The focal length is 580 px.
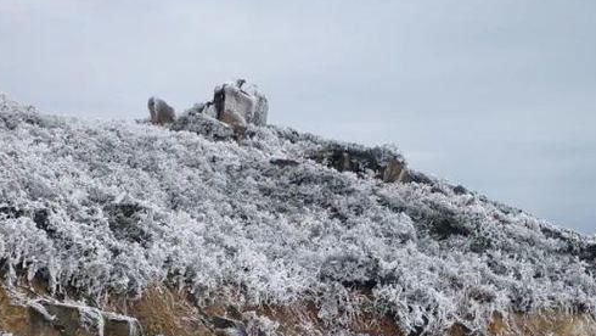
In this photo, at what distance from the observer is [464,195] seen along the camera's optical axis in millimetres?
29919

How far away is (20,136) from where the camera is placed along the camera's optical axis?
18.5 metres

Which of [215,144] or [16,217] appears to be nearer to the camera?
[16,217]

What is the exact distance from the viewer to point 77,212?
12275 millimetres

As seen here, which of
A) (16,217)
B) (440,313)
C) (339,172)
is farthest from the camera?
(339,172)

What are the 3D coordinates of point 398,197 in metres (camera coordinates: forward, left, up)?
(24.38, -4.22, -1.30)

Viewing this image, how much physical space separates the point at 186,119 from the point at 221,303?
21.7m

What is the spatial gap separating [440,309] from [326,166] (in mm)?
13040

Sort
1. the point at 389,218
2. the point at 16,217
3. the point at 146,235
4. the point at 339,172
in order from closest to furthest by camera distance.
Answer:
1. the point at 16,217
2. the point at 146,235
3. the point at 389,218
4. the point at 339,172

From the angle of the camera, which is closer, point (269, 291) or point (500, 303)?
point (269, 291)

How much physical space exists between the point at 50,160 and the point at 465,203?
17946 millimetres

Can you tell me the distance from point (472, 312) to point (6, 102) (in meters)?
18.7

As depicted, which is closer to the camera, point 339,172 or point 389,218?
point 389,218

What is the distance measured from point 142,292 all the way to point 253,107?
88.3 ft

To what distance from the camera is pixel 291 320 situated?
1432 centimetres

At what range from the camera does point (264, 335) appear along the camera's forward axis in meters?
13.2

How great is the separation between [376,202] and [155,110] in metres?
20.1

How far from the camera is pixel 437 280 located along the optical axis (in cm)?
1768

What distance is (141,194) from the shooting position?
17.1 m

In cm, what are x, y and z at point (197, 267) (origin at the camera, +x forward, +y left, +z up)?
(1306, 226, -227)

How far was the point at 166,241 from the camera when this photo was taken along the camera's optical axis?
13.4m

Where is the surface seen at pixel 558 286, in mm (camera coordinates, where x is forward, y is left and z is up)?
(19490, -8908, -4069)

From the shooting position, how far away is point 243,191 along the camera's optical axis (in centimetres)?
2218
